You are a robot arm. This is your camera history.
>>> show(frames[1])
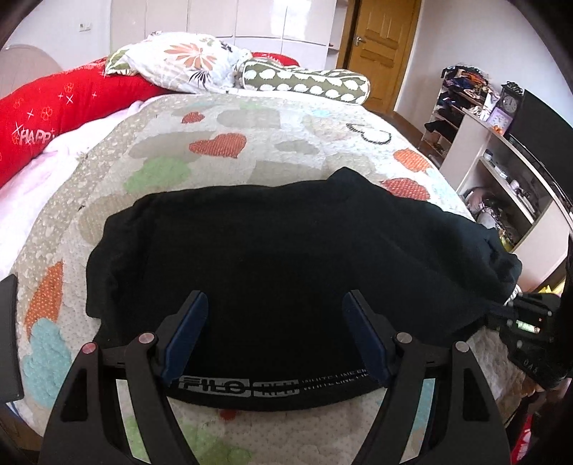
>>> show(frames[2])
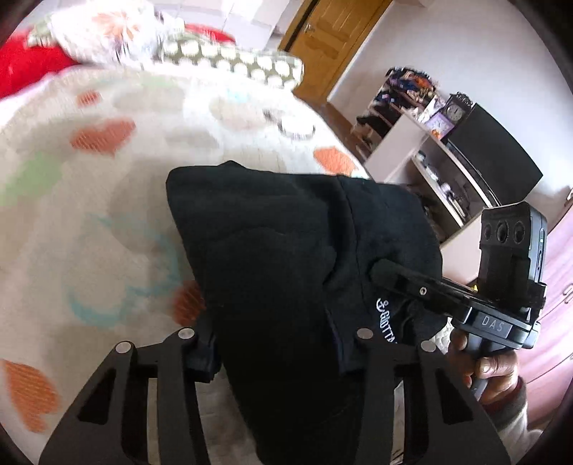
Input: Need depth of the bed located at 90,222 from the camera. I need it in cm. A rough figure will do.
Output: Approximately 14 cm
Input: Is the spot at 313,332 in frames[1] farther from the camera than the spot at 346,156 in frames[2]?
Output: No
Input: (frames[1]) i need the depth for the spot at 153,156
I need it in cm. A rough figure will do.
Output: Approximately 29 cm
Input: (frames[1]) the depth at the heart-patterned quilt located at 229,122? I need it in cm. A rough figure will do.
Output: Approximately 37 cm
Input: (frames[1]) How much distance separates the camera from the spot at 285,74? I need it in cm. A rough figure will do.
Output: Approximately 53 cm
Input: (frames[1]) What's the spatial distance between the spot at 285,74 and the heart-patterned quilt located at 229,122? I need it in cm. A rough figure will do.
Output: Approximately 32 cm
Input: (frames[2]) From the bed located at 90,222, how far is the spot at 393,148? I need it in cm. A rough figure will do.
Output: Approximately 170 cm
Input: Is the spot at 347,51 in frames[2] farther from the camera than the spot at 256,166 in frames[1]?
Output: Yes
